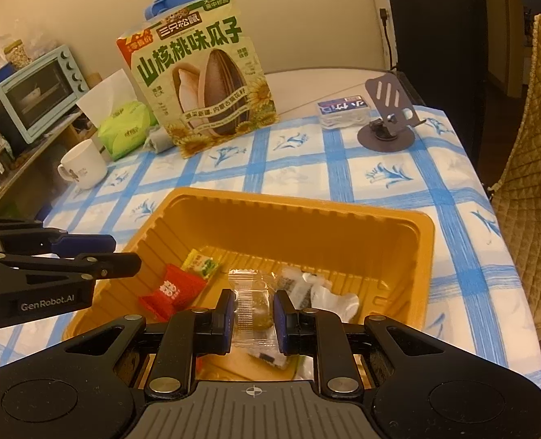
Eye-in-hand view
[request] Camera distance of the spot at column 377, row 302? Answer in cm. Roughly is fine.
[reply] 25
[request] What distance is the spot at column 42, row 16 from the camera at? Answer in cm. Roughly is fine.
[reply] 86
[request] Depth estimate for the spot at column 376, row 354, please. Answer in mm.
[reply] 75
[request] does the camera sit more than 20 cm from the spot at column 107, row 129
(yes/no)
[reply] yes
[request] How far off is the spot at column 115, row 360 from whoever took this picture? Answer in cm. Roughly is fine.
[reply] 6
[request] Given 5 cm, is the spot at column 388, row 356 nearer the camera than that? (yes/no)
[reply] no
